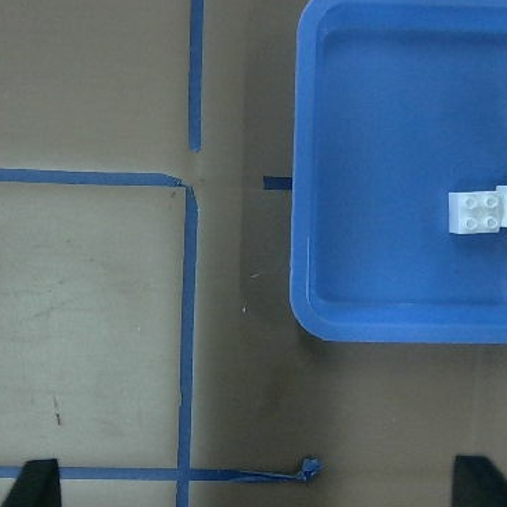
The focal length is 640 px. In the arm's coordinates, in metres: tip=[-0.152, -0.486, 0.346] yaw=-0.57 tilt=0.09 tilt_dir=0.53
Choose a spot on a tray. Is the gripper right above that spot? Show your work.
Tray: at (456, 3)
Going straight down, the gripper lands at: (212, 289)
Error right in the image ≈ 0.181 m
Error up in the image ≈ 0.212 m
Image right, in the arm's axes = (cos(yaw), sin(yaw)) = (cos(-0.57), sin(-0.57)) = (0.842, -0.540)
Image up, in the arm's axes = (-sin(yaw), cos(yaw)) = (0.540, 0.842)
Move = error right × image right + error up × image up = 0.181 × (0.842, -0.540) + 0.212 × (0.540, 0.842) = (0.267, 0.081) m
Goal = tip + move = (-0.152, -0.486) + (0.267, 0.081) = (0.115, -0.405) m
Distance to move = √(0.267² + 0.081²) = 0.279 m
Lined up (within 0.02 m)? 0.279 ≥ 0.02, so no
